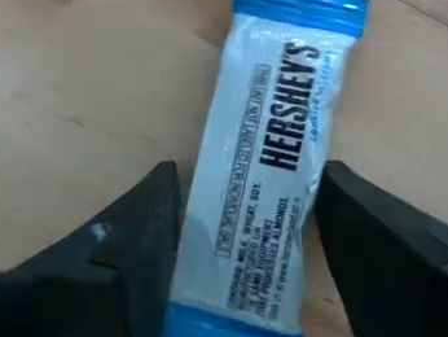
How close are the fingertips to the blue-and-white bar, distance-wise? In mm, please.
17 millimetres
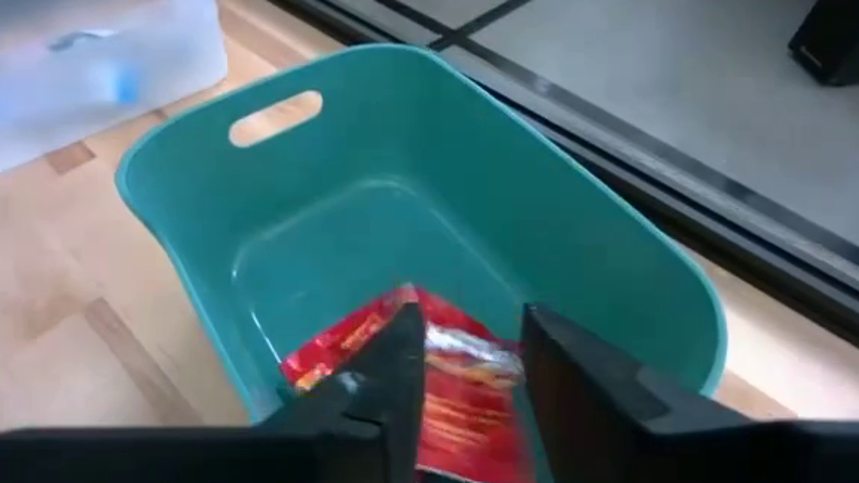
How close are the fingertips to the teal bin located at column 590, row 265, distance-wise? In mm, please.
103 millimetres
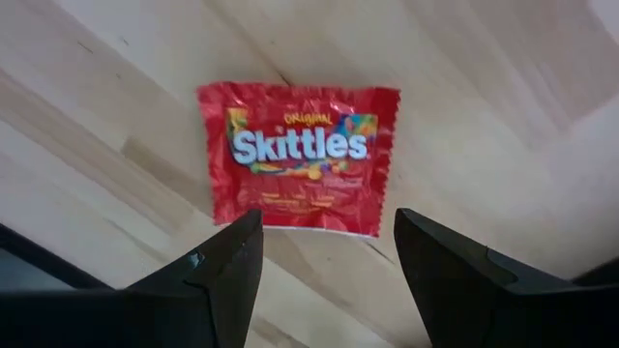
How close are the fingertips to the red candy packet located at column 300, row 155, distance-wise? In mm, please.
38 millimetres
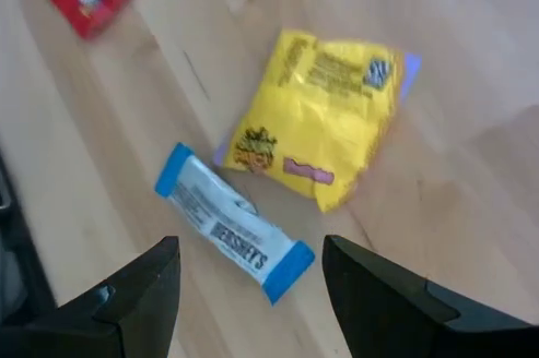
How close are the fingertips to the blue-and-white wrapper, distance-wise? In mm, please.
64 millimetres
